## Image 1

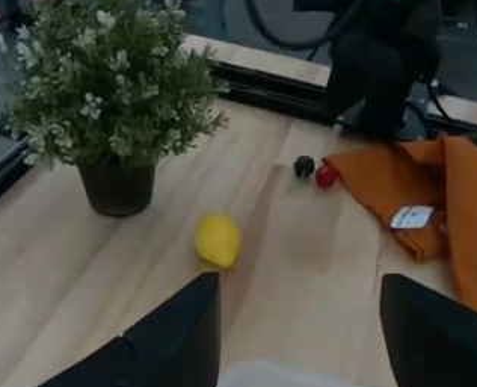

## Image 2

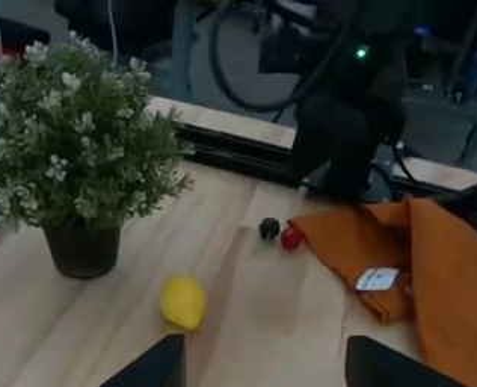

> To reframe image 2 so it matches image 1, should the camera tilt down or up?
down
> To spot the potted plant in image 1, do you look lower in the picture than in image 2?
no
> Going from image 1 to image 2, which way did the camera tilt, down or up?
up
